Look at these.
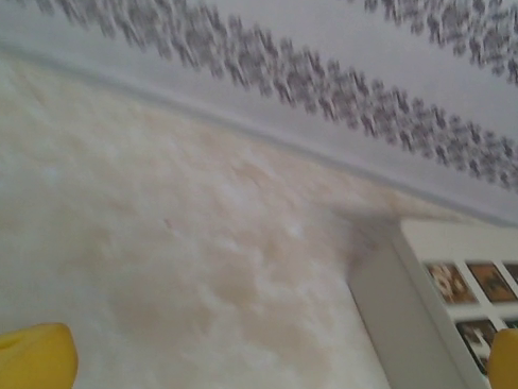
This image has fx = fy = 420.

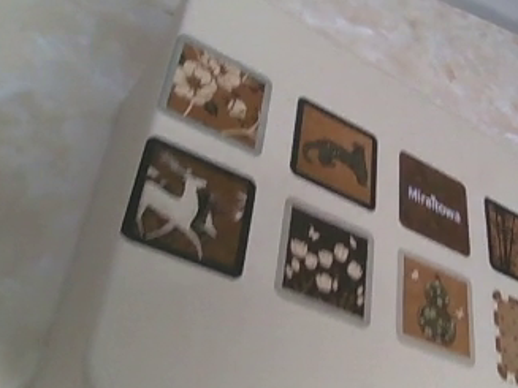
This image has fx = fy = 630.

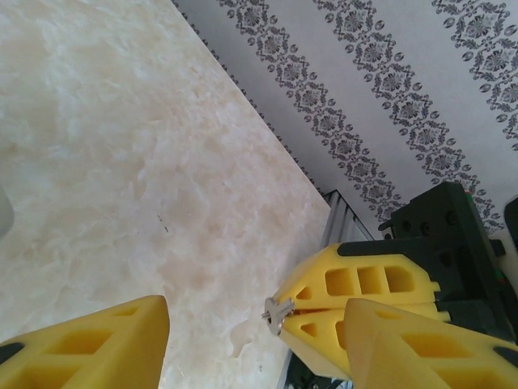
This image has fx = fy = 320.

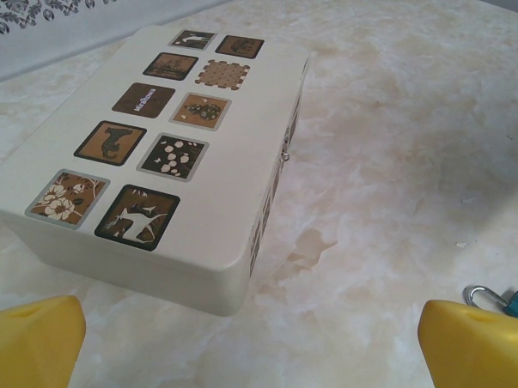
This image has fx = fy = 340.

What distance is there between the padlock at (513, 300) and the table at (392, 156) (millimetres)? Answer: 163 mm
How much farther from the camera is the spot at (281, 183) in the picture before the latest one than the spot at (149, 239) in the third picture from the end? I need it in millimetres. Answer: 361 mm
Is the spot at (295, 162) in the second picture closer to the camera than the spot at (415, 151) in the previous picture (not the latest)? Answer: yes
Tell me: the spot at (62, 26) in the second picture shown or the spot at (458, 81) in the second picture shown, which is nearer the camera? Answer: the spot at (62, 26) in the second picture shown
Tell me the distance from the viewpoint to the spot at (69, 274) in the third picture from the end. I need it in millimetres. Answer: 256 mm
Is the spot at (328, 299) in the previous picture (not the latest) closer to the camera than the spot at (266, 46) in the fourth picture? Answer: yes
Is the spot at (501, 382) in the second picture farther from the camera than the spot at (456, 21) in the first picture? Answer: no
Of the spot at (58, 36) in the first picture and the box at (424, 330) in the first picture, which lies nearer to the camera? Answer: the box at (424, 330) in the first picture
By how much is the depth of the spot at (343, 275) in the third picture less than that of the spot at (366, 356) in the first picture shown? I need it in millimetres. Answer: 208 mm
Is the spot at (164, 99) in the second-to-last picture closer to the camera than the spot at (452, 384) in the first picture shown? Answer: no
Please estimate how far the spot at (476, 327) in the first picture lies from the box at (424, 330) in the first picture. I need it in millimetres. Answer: 36 mm
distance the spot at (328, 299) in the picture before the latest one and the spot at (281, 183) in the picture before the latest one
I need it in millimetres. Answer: 426 mm
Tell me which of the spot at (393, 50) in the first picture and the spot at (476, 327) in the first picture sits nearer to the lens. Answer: the spot at (476, 327) in the first picture
